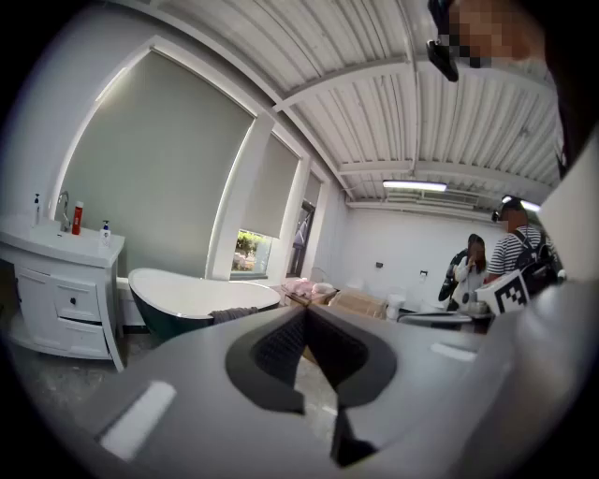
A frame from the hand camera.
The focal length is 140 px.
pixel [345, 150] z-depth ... 2.2 m.
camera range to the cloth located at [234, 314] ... 0.7 m.
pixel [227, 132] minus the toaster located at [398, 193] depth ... Not in frame.
